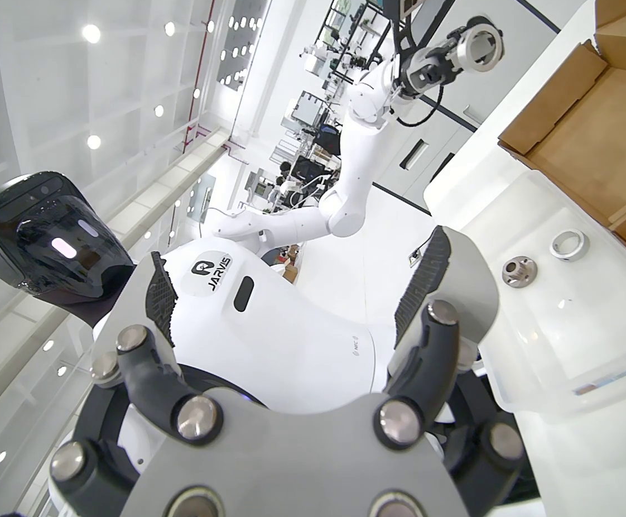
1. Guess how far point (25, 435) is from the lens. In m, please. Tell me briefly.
Along the camera's viewing axis, point (25, 435) is 3.583 metres out.
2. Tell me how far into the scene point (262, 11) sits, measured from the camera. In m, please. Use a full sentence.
From where the picture was taken, point (262, 11) is about 4.423 metres away.
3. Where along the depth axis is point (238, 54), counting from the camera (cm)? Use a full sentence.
From the viewpoint of this photo, point (238, 54) is 496.0 centimetres away.
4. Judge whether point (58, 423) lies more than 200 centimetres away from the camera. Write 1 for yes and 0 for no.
1
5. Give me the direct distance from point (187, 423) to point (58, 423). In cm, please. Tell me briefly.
The estimated distance from point (58, 423) to point (187, 423) is 607.7 centimetres.
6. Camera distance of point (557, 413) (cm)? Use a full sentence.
From where the picture was taken, point (557, 413) is about 33.7 centimetres away.
